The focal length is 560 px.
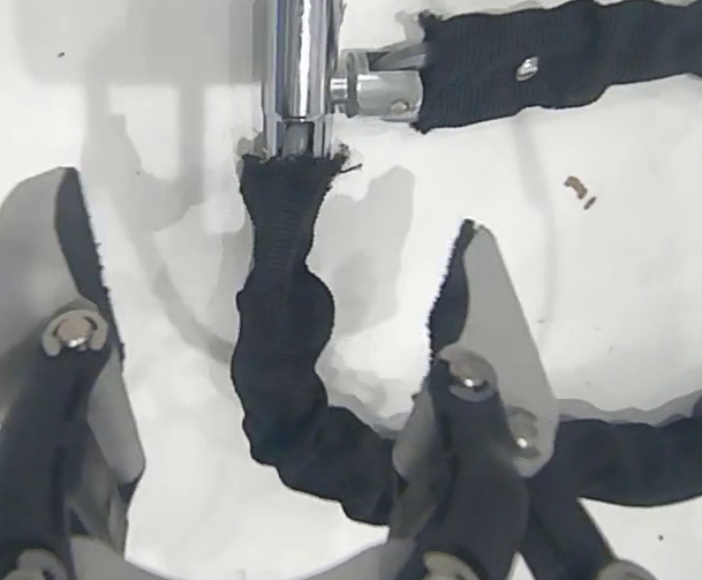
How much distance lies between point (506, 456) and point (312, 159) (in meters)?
0.078

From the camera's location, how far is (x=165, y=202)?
0.152 m

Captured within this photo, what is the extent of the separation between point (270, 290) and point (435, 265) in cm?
5.9

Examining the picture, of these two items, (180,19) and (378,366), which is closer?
(180,19)

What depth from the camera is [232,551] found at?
0.210 m

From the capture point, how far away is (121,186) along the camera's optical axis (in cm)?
14.8

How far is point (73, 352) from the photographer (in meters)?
0.080

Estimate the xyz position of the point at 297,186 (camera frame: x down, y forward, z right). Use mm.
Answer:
(-24, 129, -12)

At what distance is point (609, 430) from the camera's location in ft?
0.659

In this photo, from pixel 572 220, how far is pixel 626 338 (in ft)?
0.157

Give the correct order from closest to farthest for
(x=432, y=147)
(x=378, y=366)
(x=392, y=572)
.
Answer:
1. (x=392, y=572)
2. (x=432, y=147)
3. (x=378, y=366)

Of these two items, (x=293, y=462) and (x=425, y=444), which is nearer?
(x=425, y=444)

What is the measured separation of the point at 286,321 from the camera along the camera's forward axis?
0.141 m

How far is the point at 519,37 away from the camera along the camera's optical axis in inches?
5.39

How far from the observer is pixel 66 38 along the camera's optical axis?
129 millimetres

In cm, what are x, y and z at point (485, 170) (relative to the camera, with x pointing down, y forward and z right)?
(-3.5, 16.5, 3.8)

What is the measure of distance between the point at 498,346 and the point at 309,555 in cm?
14.9

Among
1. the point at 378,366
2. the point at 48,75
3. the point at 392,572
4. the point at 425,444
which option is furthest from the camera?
the point at 378,366

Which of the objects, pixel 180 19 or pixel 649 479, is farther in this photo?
pixel 649 479

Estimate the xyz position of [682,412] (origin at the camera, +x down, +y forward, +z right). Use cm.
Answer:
(4.2, 21.6, 11.4)

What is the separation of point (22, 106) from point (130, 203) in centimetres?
4.0

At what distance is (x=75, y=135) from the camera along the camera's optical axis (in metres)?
0.140
